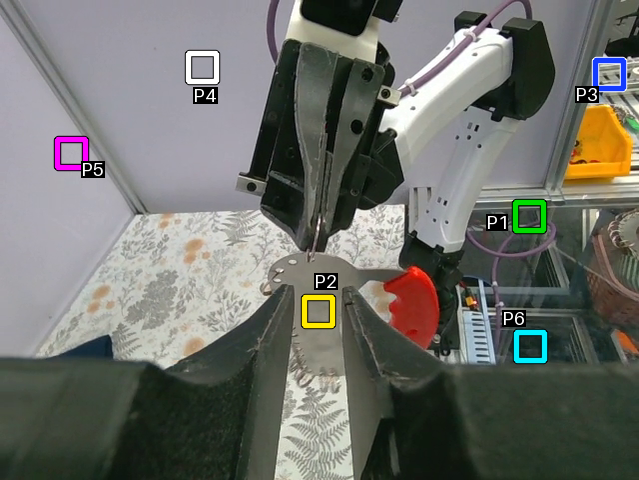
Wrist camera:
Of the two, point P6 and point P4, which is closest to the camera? point P6
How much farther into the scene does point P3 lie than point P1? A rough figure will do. 0.26 m
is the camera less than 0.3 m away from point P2 yes
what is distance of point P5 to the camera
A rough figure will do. 0.87 m
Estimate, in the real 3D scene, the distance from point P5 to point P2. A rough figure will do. 0.93 m
